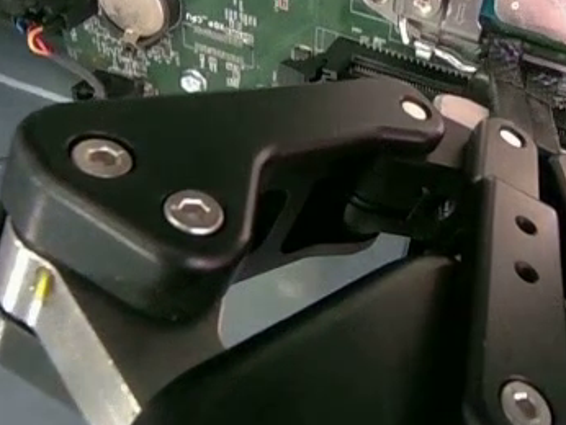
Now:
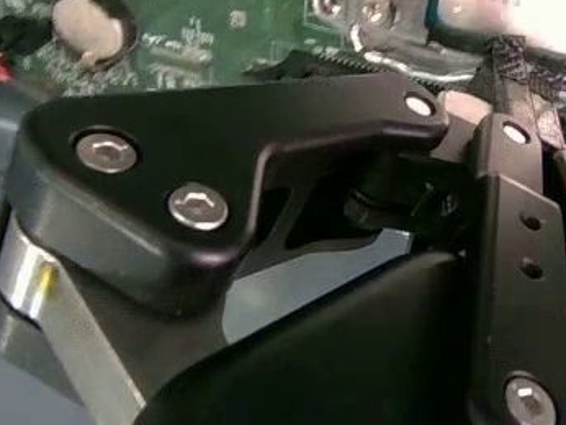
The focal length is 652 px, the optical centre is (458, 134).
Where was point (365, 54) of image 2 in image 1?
[414, 47]
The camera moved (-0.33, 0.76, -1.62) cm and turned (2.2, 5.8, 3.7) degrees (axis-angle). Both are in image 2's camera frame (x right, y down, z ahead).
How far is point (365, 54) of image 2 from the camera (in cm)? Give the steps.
Match in image 1: (414, 47)
Lens distortion: small
With the camera's turn undone = (414, 47) rotated by (-2.2, -5.8, -3.7) degrees = (343, 77)
Shift in y = 77 - 54 = 23 px
Pixels from centre = 77 - 134 = -57 px
Depth = (focal length * move down - pixels from centre * move ahead) / shift = (652 * 0.76 - (-57) * (-1.62)) / 23 = (495.52 - 92.34) / 23 = 403.18 / 23 = 17.5 cm
